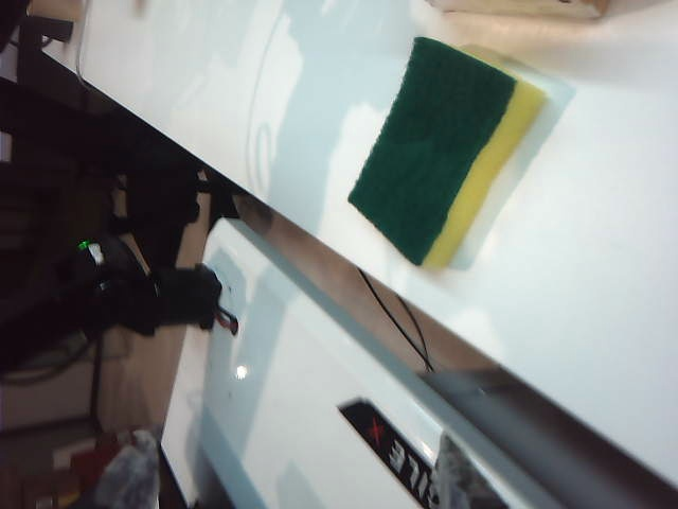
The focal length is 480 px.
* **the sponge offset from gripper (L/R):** right 6.1 cm
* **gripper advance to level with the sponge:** 17.4 cm
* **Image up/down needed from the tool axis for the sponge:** up
